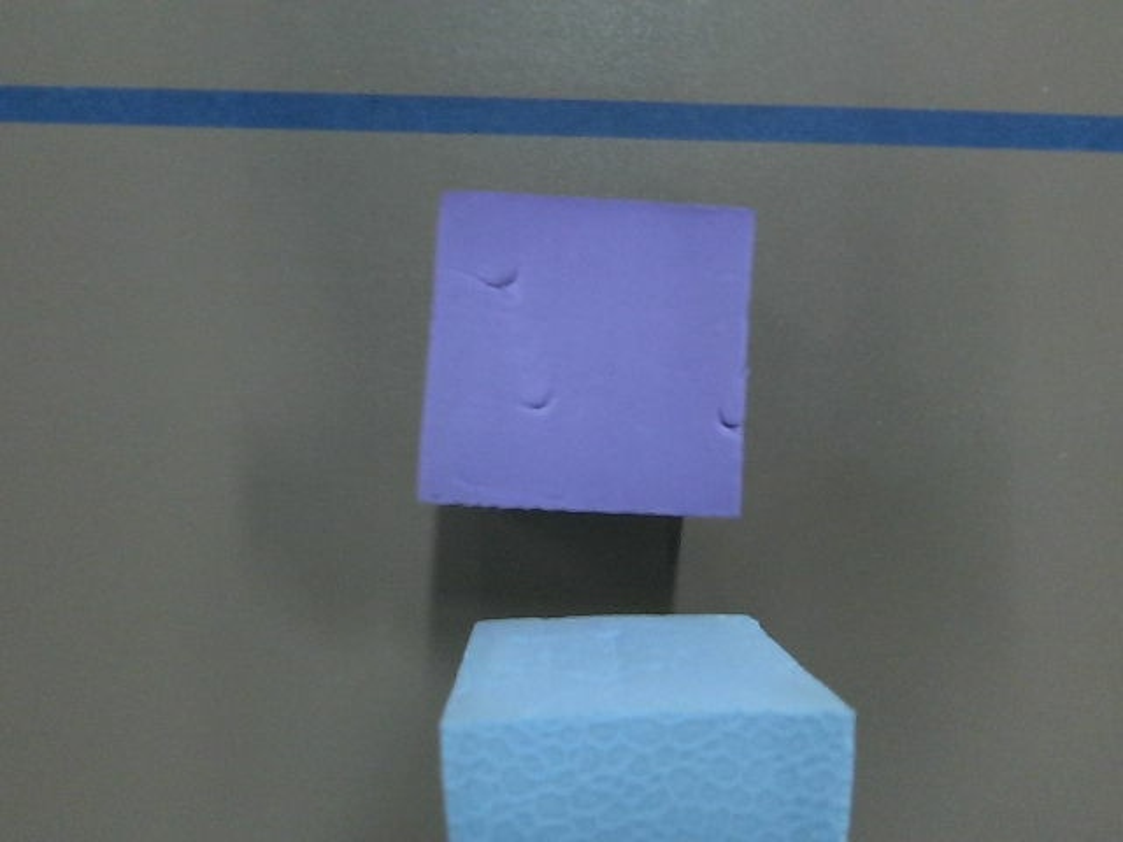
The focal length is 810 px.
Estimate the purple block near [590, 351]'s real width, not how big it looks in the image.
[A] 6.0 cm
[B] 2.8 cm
A
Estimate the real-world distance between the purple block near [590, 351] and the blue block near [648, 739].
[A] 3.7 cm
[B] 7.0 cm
B
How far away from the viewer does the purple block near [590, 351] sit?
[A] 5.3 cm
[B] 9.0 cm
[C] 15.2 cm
C
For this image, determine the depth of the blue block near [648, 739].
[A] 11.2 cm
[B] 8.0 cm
A
